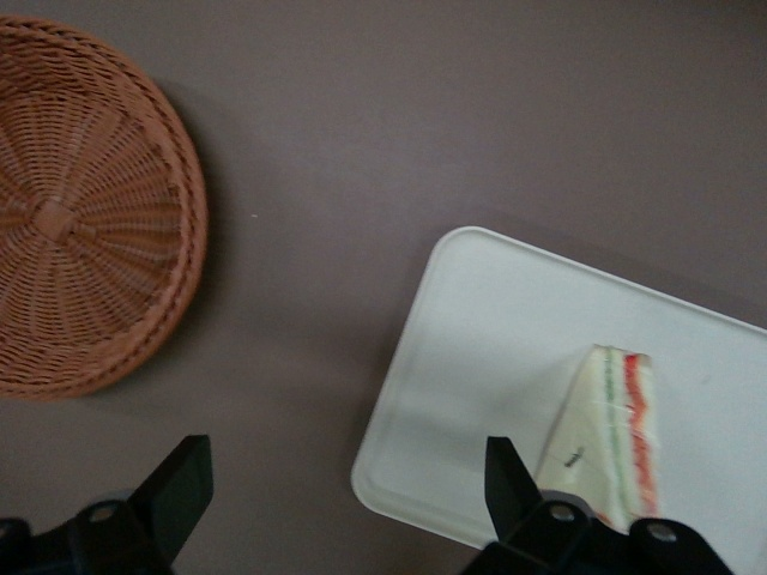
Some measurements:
**Question:** Is the reddish-brown wicker basket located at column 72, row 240 left or right of the gripper, and by how much? Round it.
**Answer:** Left: 26 centimetres.

**Question:** Along the gripper's pointing direction, how far is the fingertip plane from the reddish-brown wicker basket? Round it.
**Answer:** 25 centimetres.

**Question:** Need the vertical delta between the gripper's pointing axis and the reddish-brown wicker basket in end-effector coordinates. Round it.
**Answer:** Up: 6 centimetres.

